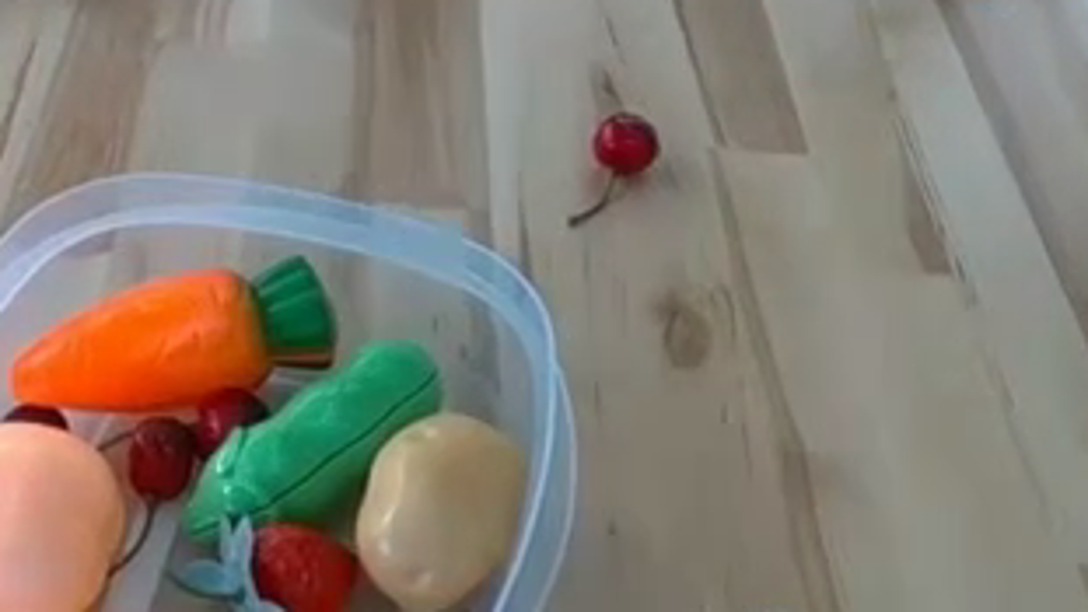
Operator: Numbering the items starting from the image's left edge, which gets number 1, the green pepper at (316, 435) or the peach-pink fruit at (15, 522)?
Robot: The peach-pink fruit
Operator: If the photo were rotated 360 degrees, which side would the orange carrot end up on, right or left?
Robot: Left
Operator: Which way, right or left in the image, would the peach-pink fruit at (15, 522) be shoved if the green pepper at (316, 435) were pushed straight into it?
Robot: Left
